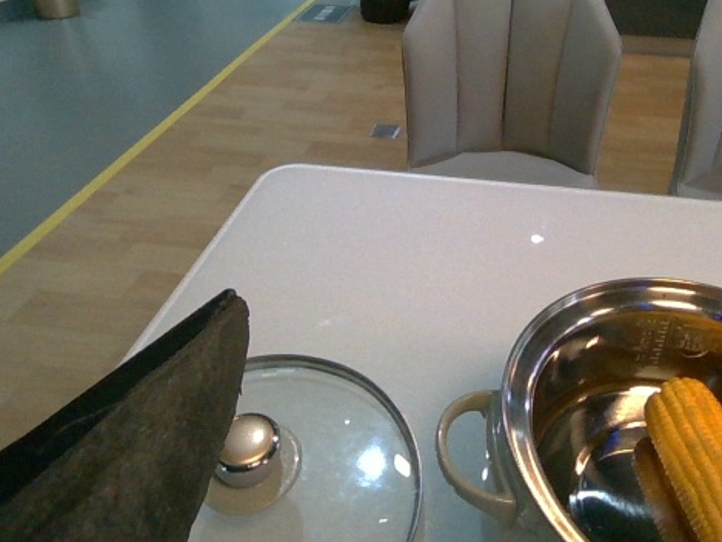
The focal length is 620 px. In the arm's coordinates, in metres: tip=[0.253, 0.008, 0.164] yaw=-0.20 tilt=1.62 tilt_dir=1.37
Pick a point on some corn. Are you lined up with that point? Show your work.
Corn: pixel (713, 464)
Spot straight below the gripper: below the picture
Gap right in the picture ≈ 0.147 m
Gap up in the picture ≈ 0.146 m
Picture right, in the arm's axes = (cos(yaw), sin(yaw)) = (cos(-0.20), sin(-0.20)) = (0.980, -0.199)
Picture up, in the arm's axes = (-sin(yaw), cos(yaw)) = (0.199, 0.980)
Move = gap right × picture right + gap up × picture up = 0.147 × (0.980, -0.199) + 0.146 × (0.199, 0.980) = (0.173, 0.114) m
Target = tip + move = (0.253, 0.008) + (0.173, 0.114) = (0.426, 0.122) m
Distance to move = √(0.173² + 0.114²) = 0.207 m
Lined up (within 0.02 m)? 0.207 ≥ 0.02, so no
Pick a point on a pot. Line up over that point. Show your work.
Pot: pixel (521, 438)
Spot straight below the gripper: below the picture
Gap right in the picture ≈ 0.043 m
Gap up in the picture ≈ 0.162 m
Picture right, in the arm's axes = (cos(yaw), sin(yaw)) = (cos(-0.20), sin(-0.20)) = (0.980, -0.199)
Picture up, in the arm's axes = (-sin(yaw), cos(yaw)) = (0.199, 0.980)
Move = gap right × picture right + gap up × picture up = 0.043 × (0.980, -0.199) + 0.162 × (0.199, 0.980) = (0.074, 0.150) m
Target = tip + move = (0.253, 0.008) + (0.074, 0.150) = (0.327, 0.158) m
Distance to move = √(0.074² + 0.150²) = 0.167 m
Lined up already (within 0.02 m)? 0.167 ≥ 0.02, so no
